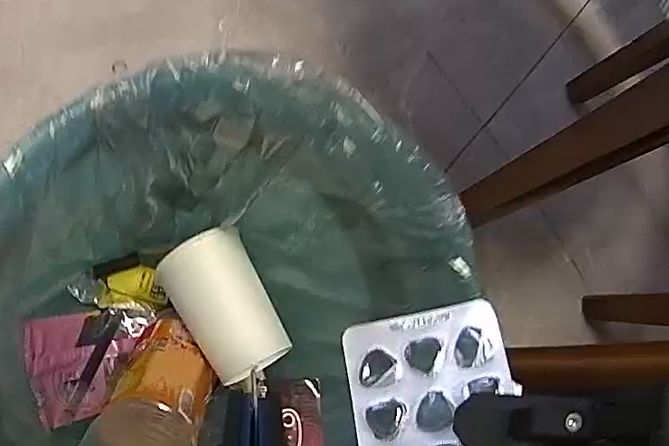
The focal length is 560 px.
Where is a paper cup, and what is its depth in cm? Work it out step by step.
Position in the image: (208, 279)
Edges: (186, 326), (261, 285)
Apparent span = √((261 - 186)² + (326 - 285)²) = 85 px
Physical span ≈ 5.5 cm
Depth = focal length × physical span / apparent span = 560 × 5.5 / 85 = 36.2 cm
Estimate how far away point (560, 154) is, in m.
0.395
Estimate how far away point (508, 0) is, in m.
0.661
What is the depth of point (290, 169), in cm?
26.5
